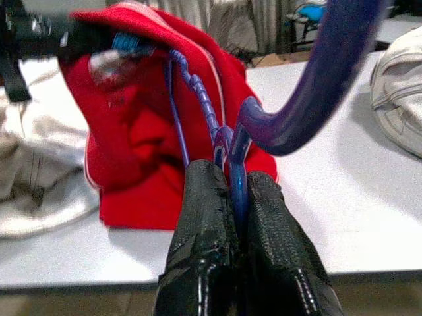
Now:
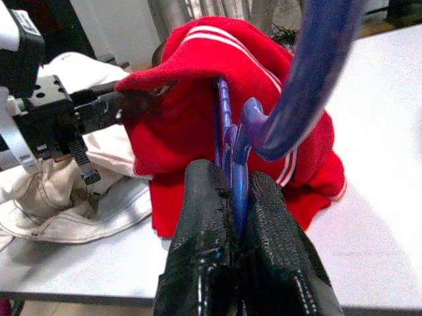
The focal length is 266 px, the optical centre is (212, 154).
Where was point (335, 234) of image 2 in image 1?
hidden
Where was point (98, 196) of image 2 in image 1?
[43, 191]
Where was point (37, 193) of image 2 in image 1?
out of view
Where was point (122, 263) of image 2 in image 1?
[67, 253]
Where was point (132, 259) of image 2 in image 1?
[78, 250]
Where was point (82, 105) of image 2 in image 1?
moved
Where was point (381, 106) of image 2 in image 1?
hidden
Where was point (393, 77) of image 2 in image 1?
hidden
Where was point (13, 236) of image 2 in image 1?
out of view
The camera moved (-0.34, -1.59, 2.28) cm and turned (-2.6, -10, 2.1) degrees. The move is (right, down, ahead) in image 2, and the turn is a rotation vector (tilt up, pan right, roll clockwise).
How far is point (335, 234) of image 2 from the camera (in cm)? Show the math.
In image 1: hidden, so can't triangulate
Depth ≈ 21.9 cm
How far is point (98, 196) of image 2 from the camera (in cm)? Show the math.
In image 1: (43, 191)
Lens distortion: small
With the camera's turn undone = (43, 191) rotated by (2.6, 10, -2.1) degrees = (104, 181)
Parallax in y = 181 - 196 = -15 px
Pixels from centre = 181 - 154 = 27 px
Depth = (focal length · move down - pixels from centre · move ahead) / parallax = (266 · (-1.59) - 27 · 2.28) / (-15) = (-422.94 - 61.56) / (-15) = -484.5 / (-15) = 32.3 cm
